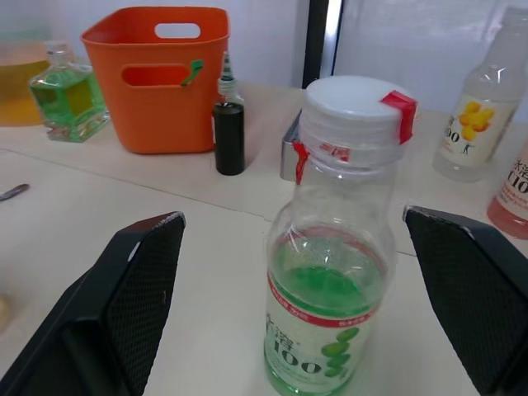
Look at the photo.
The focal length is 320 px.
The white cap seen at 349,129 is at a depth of 98 mm.
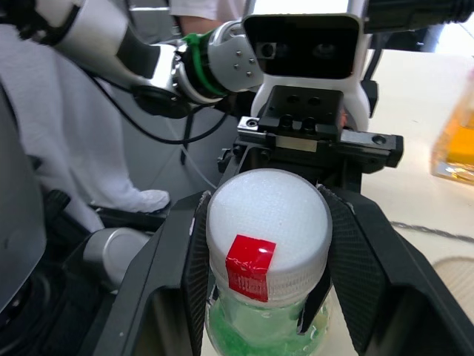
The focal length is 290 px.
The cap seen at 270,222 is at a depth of 84 mm.
